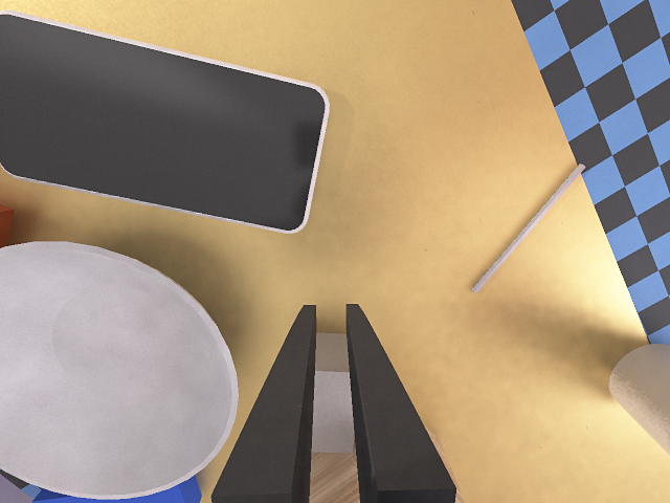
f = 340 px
Query: Give the depth of the bowl located at (107,374) relative to the camera.
Result: Approx. 188 mm
Query: Give the depth of the block located at (332,396) relative to the camera.
Result: Approx. 161 mm
Query: Give the depth of the phone located at (157,125) relative to the camera.
Result: Approx. 148 mm
Query: Give the depth of the spot at pixel (204,456) relative to the camera.
Result: Approx. 170 mm
Query: Give the depth of the spot at pixel (84,78) relative to the camera.
Result: Approx. 142 mm
